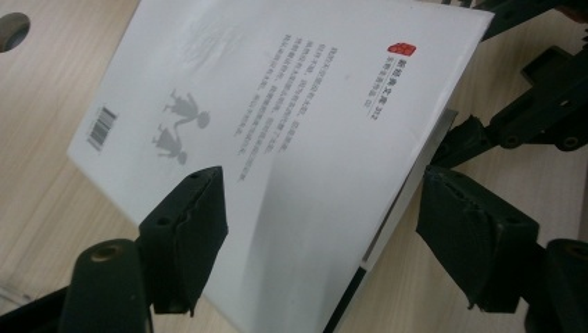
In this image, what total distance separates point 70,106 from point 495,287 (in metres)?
0.33

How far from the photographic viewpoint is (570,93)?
123 mm

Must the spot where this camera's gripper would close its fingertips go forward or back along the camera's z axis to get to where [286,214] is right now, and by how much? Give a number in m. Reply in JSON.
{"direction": "forward", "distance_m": 0.019}

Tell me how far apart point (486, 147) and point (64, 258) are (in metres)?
0.29

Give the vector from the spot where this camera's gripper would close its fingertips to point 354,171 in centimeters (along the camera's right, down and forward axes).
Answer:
(1.5, -0.6, 1.0)

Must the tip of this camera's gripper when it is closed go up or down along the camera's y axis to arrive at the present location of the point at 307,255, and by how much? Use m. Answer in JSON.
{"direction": "down", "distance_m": 0.030}

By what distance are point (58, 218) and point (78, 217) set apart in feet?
0.06

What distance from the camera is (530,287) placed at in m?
0.07

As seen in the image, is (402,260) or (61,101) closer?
(402,260)

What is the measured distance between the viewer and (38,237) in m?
0.23

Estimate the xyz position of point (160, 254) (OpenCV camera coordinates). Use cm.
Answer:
(-3.0, 2.0, 6.7)

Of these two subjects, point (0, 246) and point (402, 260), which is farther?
point (0, 246)

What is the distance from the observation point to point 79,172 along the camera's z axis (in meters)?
0.25

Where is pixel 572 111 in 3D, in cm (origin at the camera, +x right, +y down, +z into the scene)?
(11.9, -2.4, 12.8)

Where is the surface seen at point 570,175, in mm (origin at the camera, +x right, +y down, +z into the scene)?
(181, 6, 196)

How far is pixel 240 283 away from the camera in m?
0.14

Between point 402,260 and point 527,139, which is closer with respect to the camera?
point 527,139

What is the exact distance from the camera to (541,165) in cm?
20.0

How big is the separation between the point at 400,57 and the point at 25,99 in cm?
33.2

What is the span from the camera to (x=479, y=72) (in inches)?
8.88

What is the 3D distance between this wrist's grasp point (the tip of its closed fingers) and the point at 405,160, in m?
0.04

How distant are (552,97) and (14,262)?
0.36 metres

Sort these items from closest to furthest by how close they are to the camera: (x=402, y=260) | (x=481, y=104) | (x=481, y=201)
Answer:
(x=481, y=201) → (x=402, y=260) → (x=481, y=104)

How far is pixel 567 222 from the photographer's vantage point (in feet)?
0.61

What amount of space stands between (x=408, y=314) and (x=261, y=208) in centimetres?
12.0

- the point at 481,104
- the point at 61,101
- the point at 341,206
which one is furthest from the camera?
the point at 61,101

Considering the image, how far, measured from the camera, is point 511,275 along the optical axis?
0.223 ft
